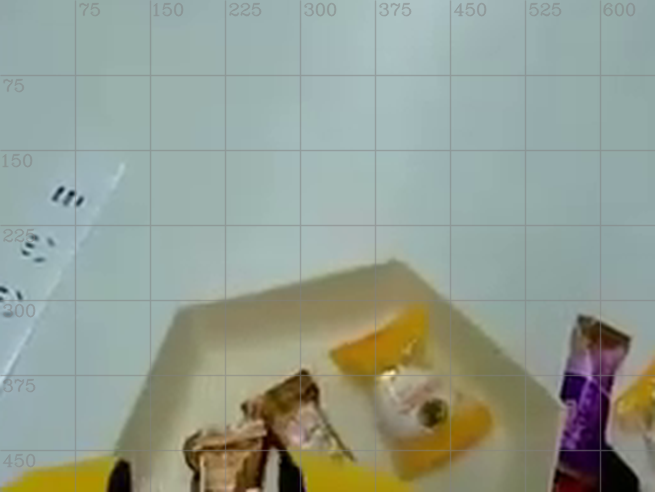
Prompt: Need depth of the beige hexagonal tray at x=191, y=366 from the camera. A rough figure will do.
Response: about 253 mm

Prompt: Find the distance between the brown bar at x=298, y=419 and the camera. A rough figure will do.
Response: about 237 mm

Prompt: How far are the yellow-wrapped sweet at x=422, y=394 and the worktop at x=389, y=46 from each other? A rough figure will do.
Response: about 270 mm

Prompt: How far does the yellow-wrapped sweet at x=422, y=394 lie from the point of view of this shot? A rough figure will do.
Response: about 239 mm

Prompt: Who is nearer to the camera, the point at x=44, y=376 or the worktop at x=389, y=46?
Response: the point at x=44, y=376

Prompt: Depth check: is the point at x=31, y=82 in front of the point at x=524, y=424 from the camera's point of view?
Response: nope

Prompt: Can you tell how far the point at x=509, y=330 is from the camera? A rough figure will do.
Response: about 278 mm

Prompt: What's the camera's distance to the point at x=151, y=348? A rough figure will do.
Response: about 272 mm

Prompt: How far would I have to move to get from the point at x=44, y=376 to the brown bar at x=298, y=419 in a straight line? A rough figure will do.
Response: about 144 mm

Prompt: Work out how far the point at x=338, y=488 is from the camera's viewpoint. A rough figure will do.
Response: about 94 mm

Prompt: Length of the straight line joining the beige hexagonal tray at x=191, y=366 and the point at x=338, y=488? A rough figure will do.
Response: about 174 mm

